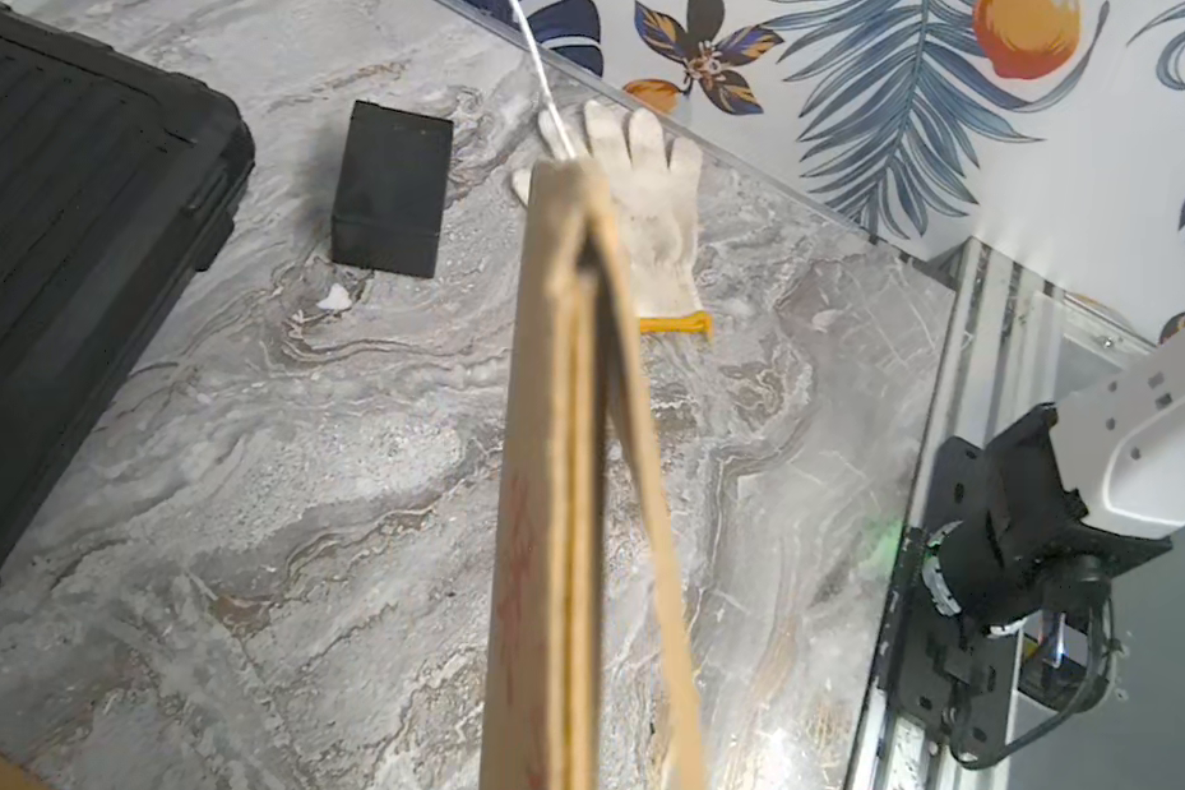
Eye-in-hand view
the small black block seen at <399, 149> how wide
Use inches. Somewhere near 2.7 in.
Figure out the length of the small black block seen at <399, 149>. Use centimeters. 10.8 cm.
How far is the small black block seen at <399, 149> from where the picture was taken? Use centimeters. Its depth is about 58.9 cm.
